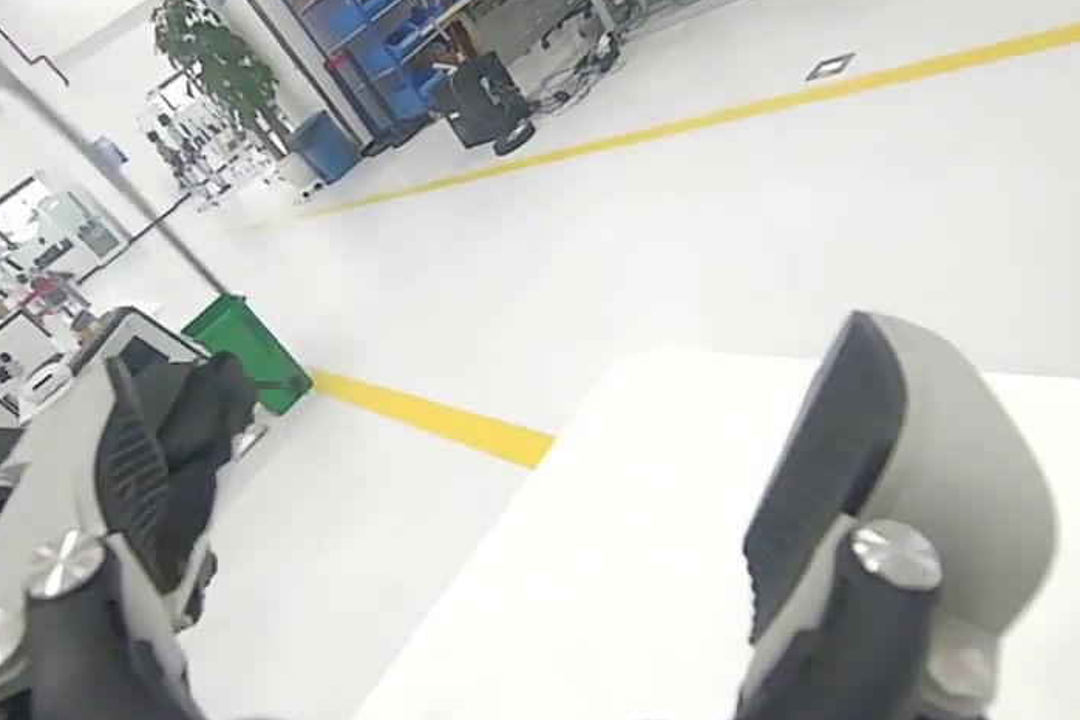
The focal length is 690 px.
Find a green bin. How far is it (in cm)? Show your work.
Pixel: (227, 328)
Endpoints: (206, 308), (297, 399)
Apparent size = √((297 - 206)² + (399 - 308)²) = 129 px
Physical size ≈ 48.8 cm
Depth = focal length × physical size / apparent size = 690 × 48.8 / 129 = 261.0 cm
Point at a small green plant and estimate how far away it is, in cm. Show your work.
Pixel: (193, 39)
Endpoints: (156, 6), (284, 118)
Apparent size = √((284 - 156)² + (118 - 6)²) = 170 px
Physical size ≈ 121.5 cm
Depth = focal length × physical size / apparent size = 690 × 121.5 / 170 = 493.1 cm
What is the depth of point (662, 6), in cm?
386.7
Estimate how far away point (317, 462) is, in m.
2.218
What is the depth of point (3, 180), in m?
6.355
